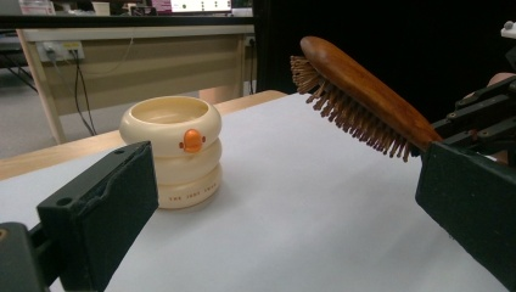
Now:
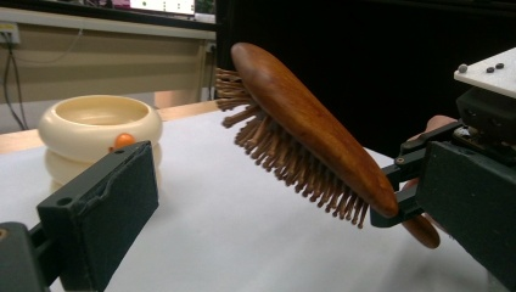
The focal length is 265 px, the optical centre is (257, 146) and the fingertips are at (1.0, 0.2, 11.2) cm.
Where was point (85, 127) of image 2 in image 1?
[157, 126]
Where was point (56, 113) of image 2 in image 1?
[132, 115]
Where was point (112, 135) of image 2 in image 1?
[180, 132]
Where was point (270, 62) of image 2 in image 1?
[326, 46]
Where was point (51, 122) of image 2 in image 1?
[129, 123]
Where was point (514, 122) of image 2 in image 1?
out of view
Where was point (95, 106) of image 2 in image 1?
[161, 107]
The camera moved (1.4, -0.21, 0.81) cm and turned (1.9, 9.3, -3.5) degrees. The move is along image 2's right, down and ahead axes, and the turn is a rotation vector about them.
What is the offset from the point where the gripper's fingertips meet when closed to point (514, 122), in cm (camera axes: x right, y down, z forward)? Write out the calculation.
In image 1: out of view, so can't triangulate
Estimated depth ≈ 16.0 cm
Right of the camera = (x − centre x) × depth ÷ focal length = (514 − 257) × 16.0 ÷ 265 = 15.5 cm
Down from the camera = (y − centre y) × depth ÷ focal length = (122 − 146) × 16.0 ÷ 265 = -1.4 cm
Offset = (right, down, depth) − fingertips = (15.5, -1.4, 16.0) − (1.0, 0.2, 11.2) = (14.5, -1.6, 4.8) cm
Between the fingers? no
